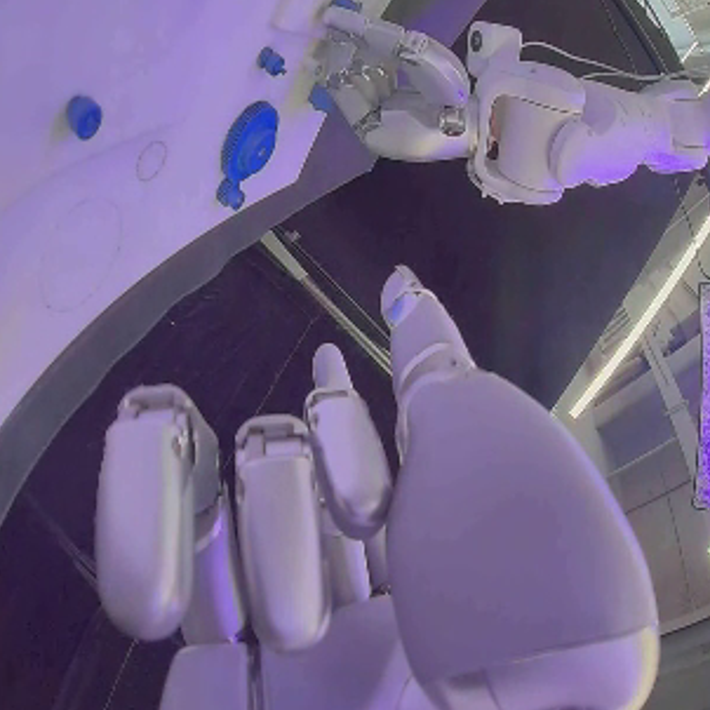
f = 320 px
**Question:** Looking at this photo, is the spot at [650, 351] or the spot at [193, 118] farther from where the picture was taken?
**Answer:** the spot at [650, 351]

**Question:** Which is closer: the spot at [245, 130], the spot at [682, 588]?
**Answer:** the spot at [245, 130]

**Question:** Does the spot at [628, 490] appear deeper in the image than the spot at [690, 419]? (yes/no)
**Answer:** yes

**Question:** distance from camera to the spot at [685, 323]? Roughly is fine.
**Answer:** 6 feet

